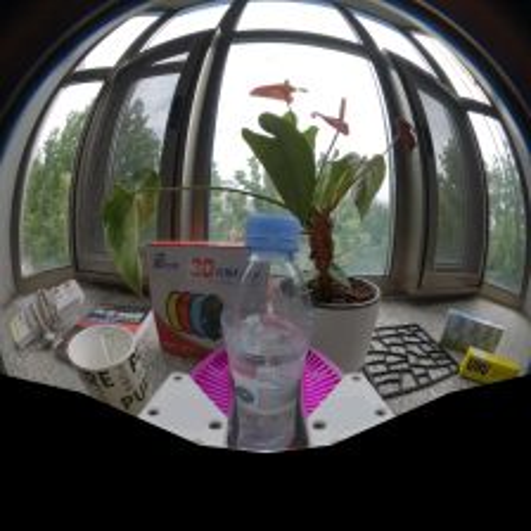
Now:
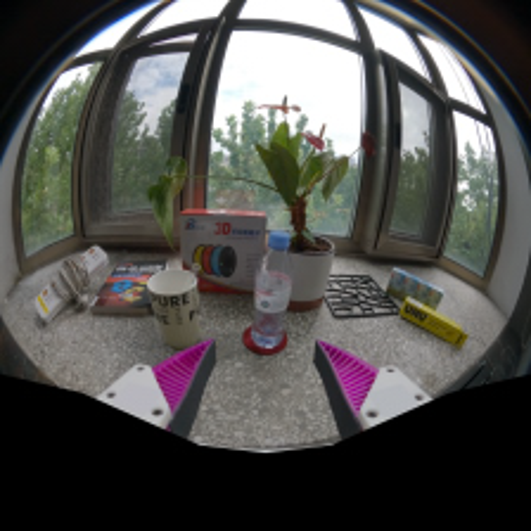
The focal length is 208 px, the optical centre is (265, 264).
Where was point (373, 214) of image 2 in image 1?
[414, 243]
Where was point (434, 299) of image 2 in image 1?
[494, 341]
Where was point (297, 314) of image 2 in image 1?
hidden
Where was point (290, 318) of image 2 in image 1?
hidden
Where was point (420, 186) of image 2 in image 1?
[457, 203]
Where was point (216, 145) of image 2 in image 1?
[218, 168]
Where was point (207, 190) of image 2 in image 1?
[208, 223]
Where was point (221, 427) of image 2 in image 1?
out of view
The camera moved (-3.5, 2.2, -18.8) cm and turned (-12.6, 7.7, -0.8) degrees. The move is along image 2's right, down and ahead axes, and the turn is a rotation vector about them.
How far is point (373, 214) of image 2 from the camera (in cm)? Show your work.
Match in image 1: (414, 243)
Lens distortion: too large to triangulate
Depth ≈ 77.8 cm
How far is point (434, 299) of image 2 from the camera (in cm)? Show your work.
Match in image 1: (494, 341)
Lens distortion: too large to triangulate
Depth ≈ 47.2 cm
